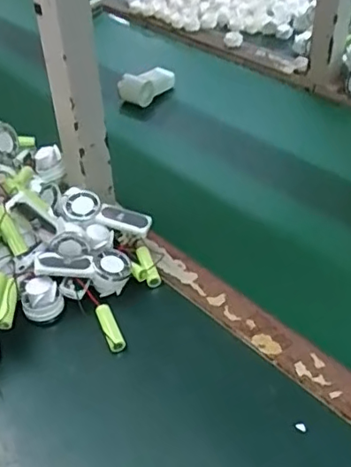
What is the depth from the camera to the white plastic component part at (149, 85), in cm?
87.0
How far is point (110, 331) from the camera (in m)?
0.535
